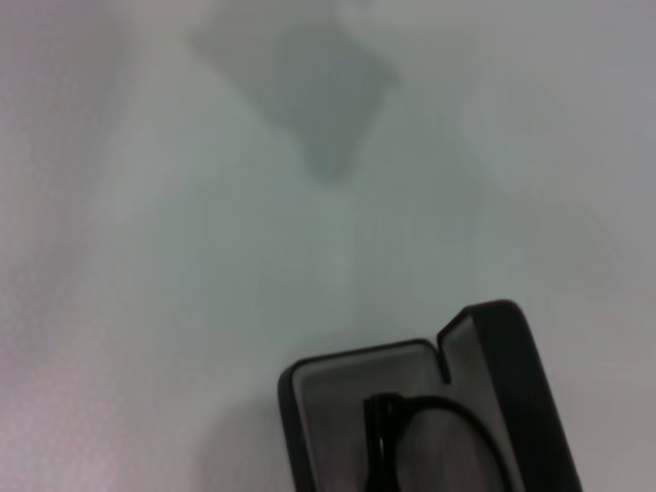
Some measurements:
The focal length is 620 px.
Point (226, 404) has a depth from the camera of 22.8 cm.
The distance from the camera to point (244, 158) comes out to 26.5 cm.
Taking depth into account, point (244, 158) and point (393, 95) are 9.4 cm apart.
Point (357, 116) lies at roughly 30.1 cm from the camera.
Point (152, 95) lies at roughly 25.4 cm from the camera.
The distance from point (558, 64) to point (152, 95) is 25.7 cm.
